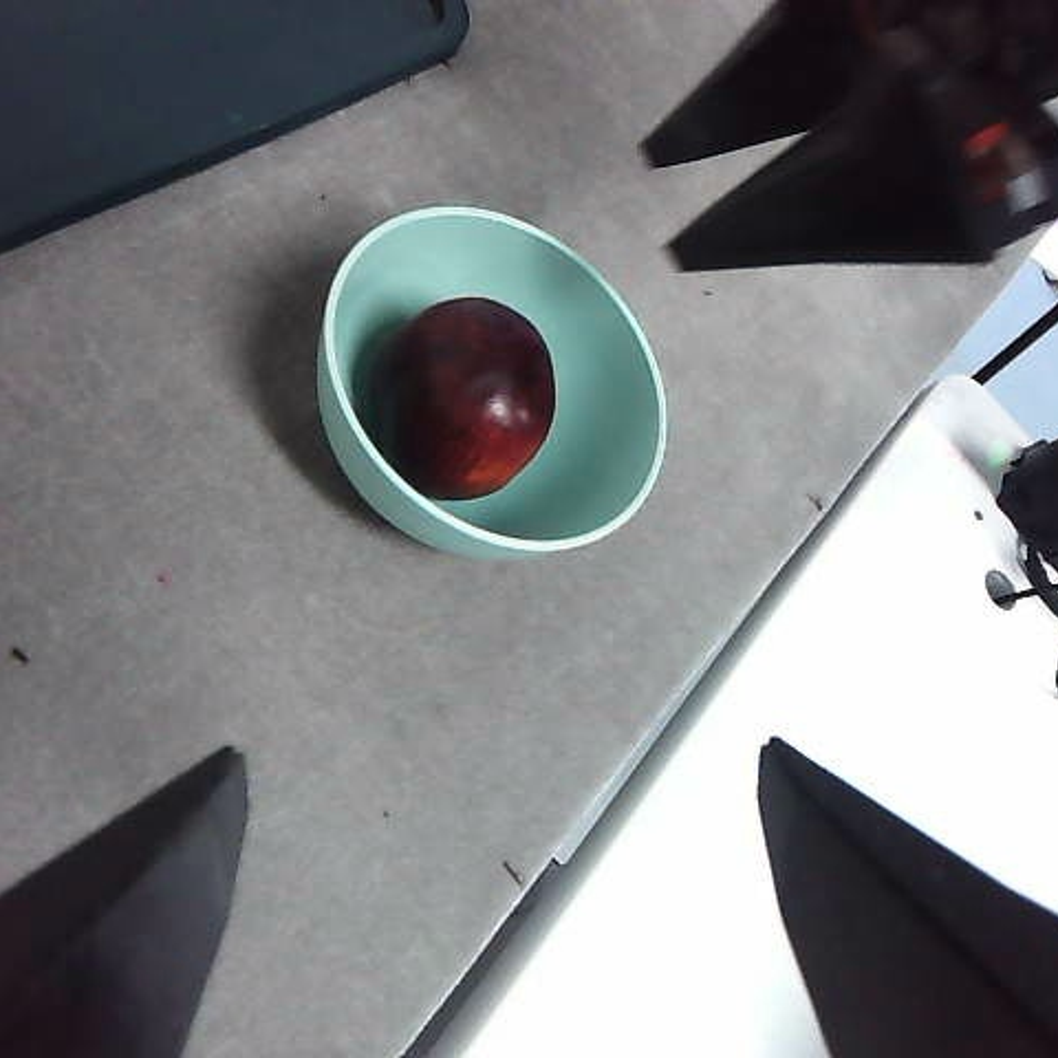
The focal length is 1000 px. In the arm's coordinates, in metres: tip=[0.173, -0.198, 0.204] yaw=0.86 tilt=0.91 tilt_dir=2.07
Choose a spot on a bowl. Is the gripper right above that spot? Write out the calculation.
Bowl: pixel (589, 479)
Spot straight below the gripper: (232, 923)
Offset right in the picture ≈ 0.099 m
Offset up in the picture ≈ 0.144 m
Picture right, in the arm's axes = (cos(yaw), sin(yaw)) = (cos(0.86), sin(0.86)) = (0.652, 0.758)
Picture up, in the arm's axes = (-sin(yaw), cos(yaw)) = (-0.758, 0.652)
Move = offset right × picture right + offset up × picture up = 0.099 × (0.652, 0.758) + 0.144 × (-0.758, 0.652) = (-0.045, 0.169) m
Target = tip + move = (0.173, -0.198) + (-0.045, 0.169) = (0.128, -0.029) m
Length of the move = √((-0.045)² + 0.169²) = 0.175 m
Lined up (within 0.02 m)? 0.175 ≥ 0.02, so no
